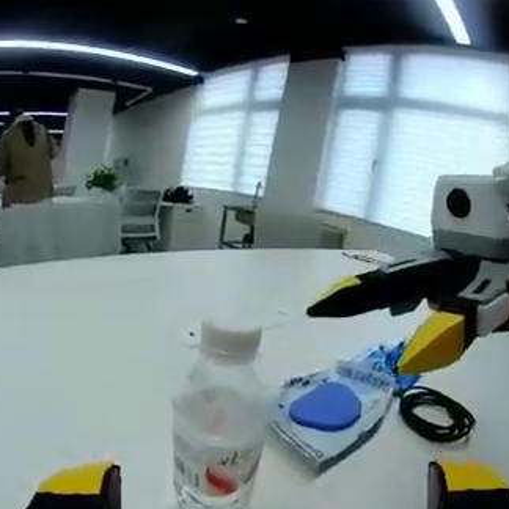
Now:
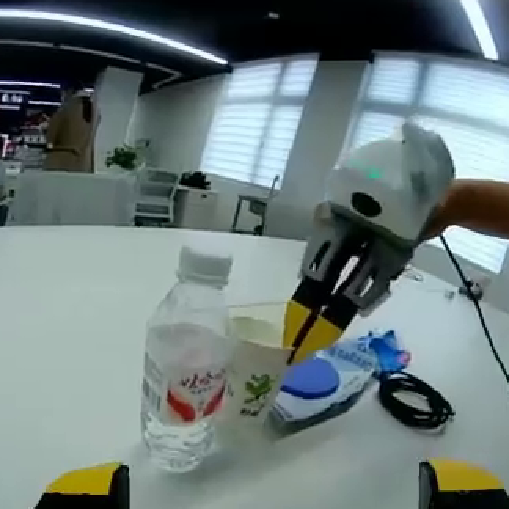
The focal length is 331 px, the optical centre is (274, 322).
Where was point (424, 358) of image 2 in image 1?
hidden
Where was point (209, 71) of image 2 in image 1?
[181, 84]
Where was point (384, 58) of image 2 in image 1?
[355, 54]
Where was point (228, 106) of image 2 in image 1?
[204, 116]
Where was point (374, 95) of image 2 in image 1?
[349, 91]
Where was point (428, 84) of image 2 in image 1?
[402, 76]
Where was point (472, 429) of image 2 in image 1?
[493, 435]
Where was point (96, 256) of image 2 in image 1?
[91, 294]
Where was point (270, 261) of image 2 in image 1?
[267, 276]
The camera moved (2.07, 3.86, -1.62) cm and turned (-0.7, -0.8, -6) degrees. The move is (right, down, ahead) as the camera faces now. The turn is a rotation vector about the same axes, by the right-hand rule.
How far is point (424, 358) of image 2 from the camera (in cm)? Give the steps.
Same point in image 1: hidden, so can't triangulate
Depth ~ 60.9 cm
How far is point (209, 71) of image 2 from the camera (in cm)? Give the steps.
Same point in image 1: (181, 84)
Lens distortion: too large to triangulate
Depth ~ 403.0 cm
